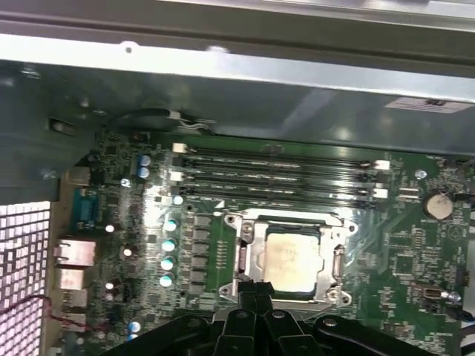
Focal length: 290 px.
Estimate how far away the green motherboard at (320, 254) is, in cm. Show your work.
True size ~ 28.7 cm
Edges: (96, 241), (465, 263)
Size in the image = sqrt((465 - 96)**2 + (263 - 241)**2) = 370 px
Depth = focal length * true size / size in the image = 290 * 28.7 / 370 = 22.5 cm
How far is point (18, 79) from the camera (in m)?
0.112
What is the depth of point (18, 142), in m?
0.121
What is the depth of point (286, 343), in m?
0.094
